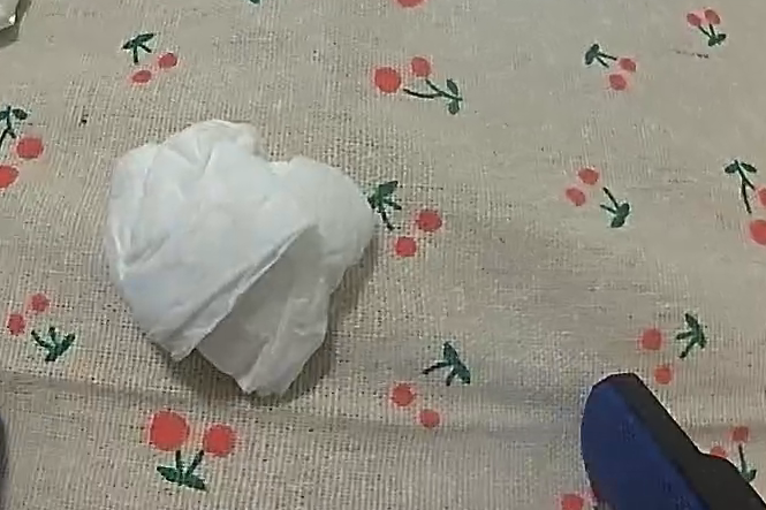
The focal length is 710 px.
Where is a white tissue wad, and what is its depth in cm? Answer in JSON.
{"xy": [230, 248], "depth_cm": 9.8}
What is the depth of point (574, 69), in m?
0.14
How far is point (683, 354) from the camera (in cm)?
11.0
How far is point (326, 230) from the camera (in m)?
0.10
